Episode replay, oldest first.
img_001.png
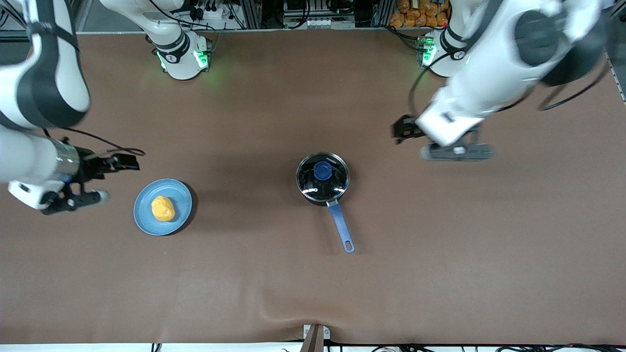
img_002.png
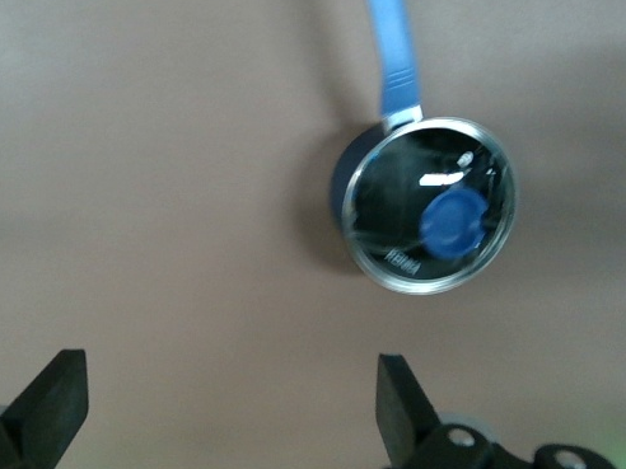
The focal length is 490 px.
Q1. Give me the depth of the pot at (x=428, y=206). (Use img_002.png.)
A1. 16.8 inches

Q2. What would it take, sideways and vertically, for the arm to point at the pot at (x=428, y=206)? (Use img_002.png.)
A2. 6.0 inches to the right; 1.1 inches up

